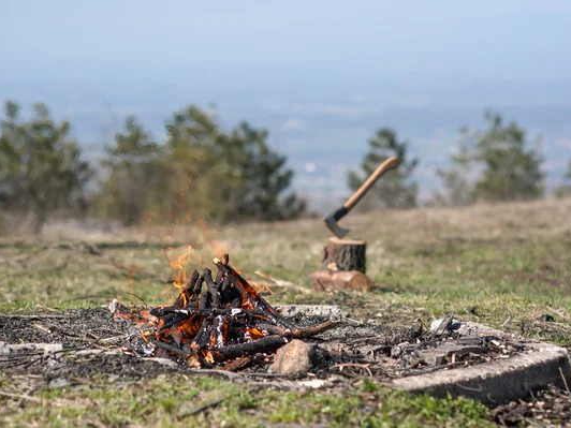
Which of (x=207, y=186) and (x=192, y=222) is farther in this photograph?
(x=207, y=186)

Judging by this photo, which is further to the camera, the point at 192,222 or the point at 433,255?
the point at 433,255

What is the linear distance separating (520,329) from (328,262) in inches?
132

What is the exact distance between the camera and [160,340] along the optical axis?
5538 millimetres

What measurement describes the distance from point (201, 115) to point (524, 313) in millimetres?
20491

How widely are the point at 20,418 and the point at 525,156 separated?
3838cm

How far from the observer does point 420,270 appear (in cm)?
1171

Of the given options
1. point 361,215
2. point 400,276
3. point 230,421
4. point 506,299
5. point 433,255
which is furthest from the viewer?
point 361,215

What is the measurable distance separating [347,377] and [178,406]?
111 centimetres

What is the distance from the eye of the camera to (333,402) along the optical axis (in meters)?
4.27

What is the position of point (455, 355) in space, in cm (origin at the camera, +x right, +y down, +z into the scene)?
(112, 94, 519)

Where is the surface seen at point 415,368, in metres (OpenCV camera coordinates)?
(0.84, 0.99, 5.04)

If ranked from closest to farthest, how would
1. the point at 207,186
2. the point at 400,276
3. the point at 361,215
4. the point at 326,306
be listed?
the point at 326,306
the point at 400,276
the point at 361,215
the point at 207,186

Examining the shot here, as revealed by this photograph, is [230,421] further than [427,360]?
No

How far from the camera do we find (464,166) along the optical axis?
4092 cm

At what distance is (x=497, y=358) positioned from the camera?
5.17 meters

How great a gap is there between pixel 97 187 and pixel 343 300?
1827 centimetres

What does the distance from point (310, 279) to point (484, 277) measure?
2.61 metres

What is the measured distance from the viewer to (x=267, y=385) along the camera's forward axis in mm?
4531

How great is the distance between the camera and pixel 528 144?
40.3 metres

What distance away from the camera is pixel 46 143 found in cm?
2287

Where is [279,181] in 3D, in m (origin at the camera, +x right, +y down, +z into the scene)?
(-0.25, -1.34, 32.66)

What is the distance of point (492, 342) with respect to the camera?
551 centimetres
